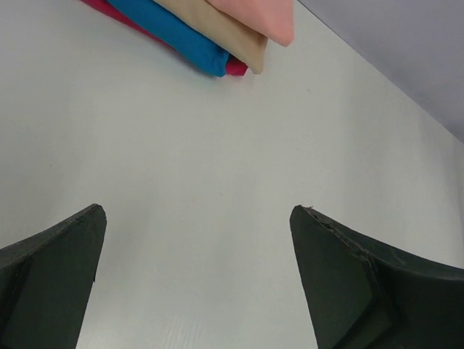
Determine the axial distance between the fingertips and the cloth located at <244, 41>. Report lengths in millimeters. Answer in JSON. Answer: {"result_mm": 273}
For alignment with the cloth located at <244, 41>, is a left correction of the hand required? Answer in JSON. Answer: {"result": false}
